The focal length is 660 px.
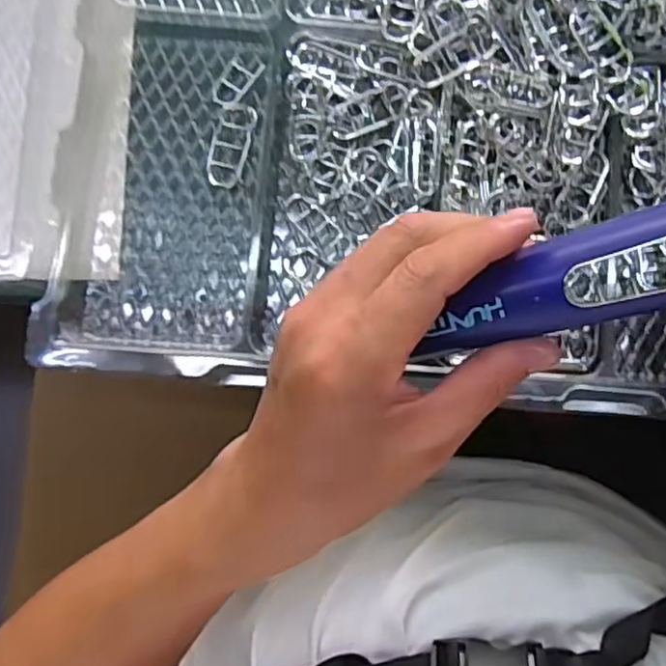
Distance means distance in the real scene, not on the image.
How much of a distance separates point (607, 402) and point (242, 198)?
0.828ft

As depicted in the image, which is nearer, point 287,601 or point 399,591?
point 399,591

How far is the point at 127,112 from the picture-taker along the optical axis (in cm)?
42.7

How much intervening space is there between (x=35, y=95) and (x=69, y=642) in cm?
30.2

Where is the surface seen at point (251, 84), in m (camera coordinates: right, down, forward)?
(-0.049, -0.156, 0.412)

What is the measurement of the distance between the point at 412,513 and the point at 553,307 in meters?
0.24

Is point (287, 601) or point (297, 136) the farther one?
point (287, 601)

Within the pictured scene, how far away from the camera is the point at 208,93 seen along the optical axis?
42.2cm

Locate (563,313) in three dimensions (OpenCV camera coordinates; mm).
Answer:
(87, -7, 237)

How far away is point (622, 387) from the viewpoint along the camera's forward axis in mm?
356

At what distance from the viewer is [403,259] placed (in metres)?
0.23

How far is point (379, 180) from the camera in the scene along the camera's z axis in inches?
15.62

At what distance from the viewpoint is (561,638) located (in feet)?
1.17

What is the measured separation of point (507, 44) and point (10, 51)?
0.31 metres

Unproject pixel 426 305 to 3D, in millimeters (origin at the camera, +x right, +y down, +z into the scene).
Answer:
(33, -10, 225)

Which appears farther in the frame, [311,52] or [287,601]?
[287,601]

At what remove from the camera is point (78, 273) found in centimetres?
42.3

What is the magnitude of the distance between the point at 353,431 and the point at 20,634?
228 millimetres

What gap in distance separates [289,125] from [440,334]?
20.7cm

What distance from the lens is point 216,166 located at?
16.42 inches

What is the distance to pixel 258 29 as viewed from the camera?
1.364 feet
